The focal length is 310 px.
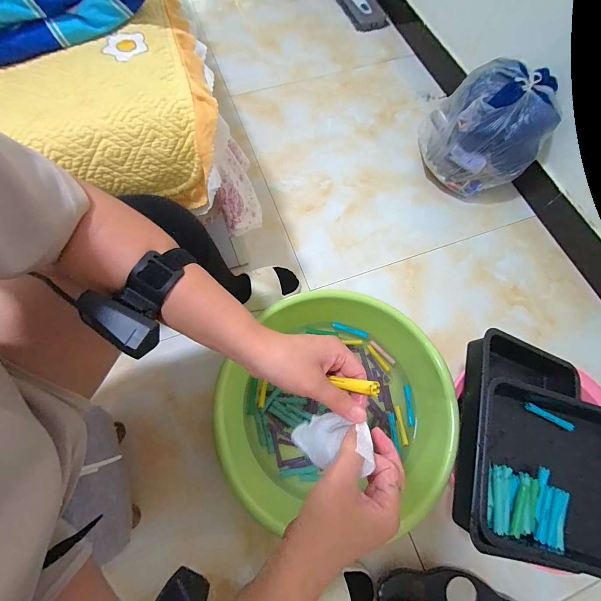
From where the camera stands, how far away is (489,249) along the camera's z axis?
88.4cm

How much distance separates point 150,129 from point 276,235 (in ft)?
1.644

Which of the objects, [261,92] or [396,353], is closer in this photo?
[396,353]

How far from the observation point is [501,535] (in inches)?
18.70

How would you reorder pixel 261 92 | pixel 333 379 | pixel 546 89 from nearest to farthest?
pixel 333 379, pixel 546 89, pixel 261 92

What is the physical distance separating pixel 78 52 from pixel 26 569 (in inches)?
24.17

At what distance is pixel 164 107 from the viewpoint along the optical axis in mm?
421

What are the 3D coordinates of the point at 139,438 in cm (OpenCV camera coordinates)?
(-37.0, 31.6, 70.2)

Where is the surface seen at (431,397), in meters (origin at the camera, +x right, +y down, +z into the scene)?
(0.260, 0.194, 0.609)

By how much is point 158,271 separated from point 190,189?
10.56 inches

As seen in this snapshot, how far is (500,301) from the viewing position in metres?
0.835

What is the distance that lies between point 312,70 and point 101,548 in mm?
1462

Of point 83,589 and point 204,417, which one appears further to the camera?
point 204,417

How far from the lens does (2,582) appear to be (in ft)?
0.629

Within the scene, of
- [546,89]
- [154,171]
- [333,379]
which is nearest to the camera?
[333,379]

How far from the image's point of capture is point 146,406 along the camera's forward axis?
2.359 feet

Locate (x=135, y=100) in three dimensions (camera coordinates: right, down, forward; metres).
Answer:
(-0.226, -0.274, 0.418)

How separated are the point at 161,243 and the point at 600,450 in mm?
823

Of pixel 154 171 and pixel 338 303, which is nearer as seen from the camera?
pixel 154 171

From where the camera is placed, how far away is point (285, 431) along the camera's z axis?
68.8cm

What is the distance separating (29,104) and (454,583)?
1.044 m

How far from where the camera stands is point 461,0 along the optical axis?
102.0 cm

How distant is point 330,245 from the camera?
0.888 m
